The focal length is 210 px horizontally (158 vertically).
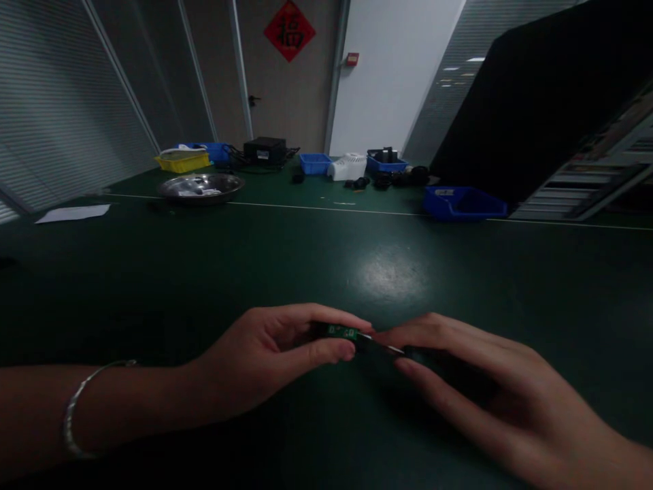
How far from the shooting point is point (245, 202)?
48.7 cm

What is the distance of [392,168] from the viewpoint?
0.702m

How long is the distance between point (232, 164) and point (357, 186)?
1.539 ft

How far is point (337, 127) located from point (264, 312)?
322.1 centimetres

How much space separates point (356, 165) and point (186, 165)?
1.852 feet

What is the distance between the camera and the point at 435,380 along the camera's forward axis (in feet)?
0.485

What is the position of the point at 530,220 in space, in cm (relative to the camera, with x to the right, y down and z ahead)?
(45.1, -7.5, 53.0)

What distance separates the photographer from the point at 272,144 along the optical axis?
744 millimetres

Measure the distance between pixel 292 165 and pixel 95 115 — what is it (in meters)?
1.937

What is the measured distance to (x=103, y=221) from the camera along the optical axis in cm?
46.1

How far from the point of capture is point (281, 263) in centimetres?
54.4

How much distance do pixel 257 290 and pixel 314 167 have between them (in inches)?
21.31

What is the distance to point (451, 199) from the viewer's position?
542 mm

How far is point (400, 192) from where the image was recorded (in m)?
0.634

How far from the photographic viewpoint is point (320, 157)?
2.566 ft

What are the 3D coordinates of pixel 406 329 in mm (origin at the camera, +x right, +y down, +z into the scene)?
(52, 75, 154)

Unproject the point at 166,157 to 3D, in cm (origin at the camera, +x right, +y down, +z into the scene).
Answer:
(-53.4, -38.7, 62.3)

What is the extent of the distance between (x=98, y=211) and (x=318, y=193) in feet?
1.699
